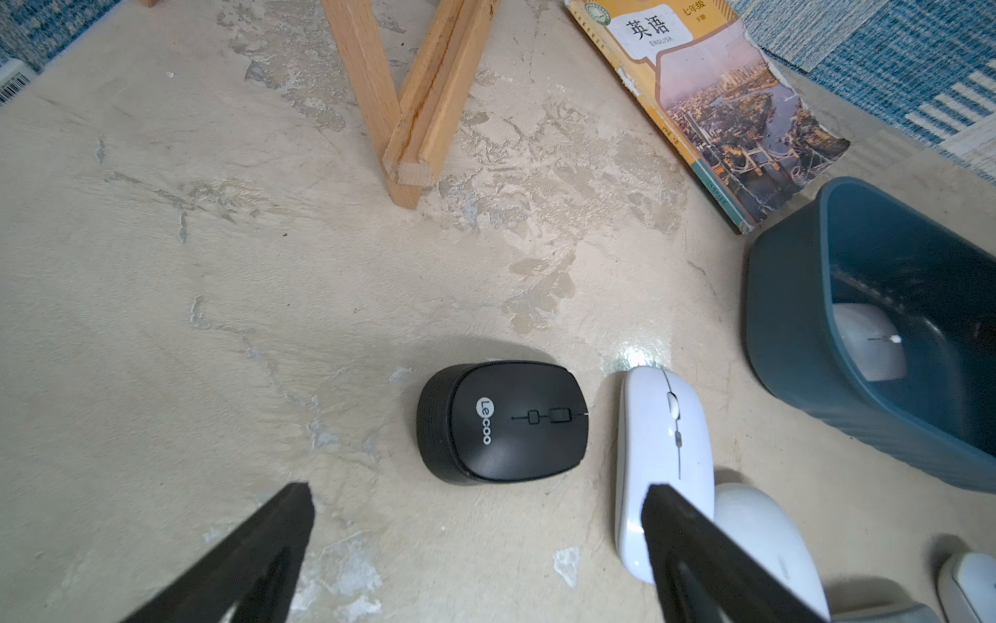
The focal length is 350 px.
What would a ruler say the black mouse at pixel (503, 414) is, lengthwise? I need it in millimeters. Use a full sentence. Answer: At its longest, the black mouse at pixel (503, 414) measures roughly 94 millimetres.
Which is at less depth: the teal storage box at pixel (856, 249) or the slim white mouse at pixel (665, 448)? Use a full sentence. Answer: Of the teal storage box at pixel (856, 249) and the slim white mouse at pixel (665, 448), the one in front from the camera's view is the slim white mouse.
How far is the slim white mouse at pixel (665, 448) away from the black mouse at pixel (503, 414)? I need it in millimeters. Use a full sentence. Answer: The Euclidean distance from the slim white mouse at pixel (665, 448) to the black mouse at pixel (503, 414) measures 99 millimetres.
